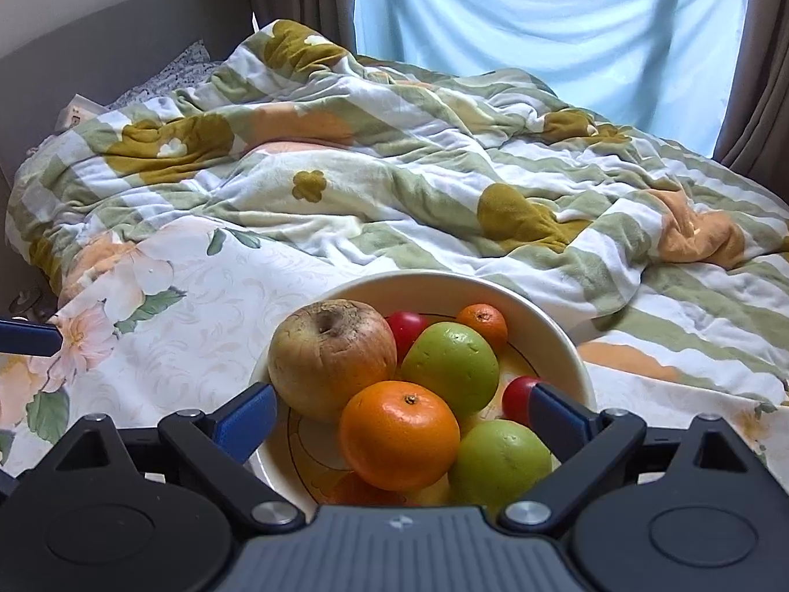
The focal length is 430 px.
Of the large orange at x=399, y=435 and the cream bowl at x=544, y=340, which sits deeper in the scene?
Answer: cream bowl
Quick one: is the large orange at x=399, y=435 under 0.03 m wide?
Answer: Nope
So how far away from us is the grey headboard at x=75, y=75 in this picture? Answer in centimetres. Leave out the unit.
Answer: 84.4
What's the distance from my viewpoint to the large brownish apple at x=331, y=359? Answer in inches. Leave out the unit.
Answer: 8.1
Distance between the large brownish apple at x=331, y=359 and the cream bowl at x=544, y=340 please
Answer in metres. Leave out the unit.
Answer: 0.134
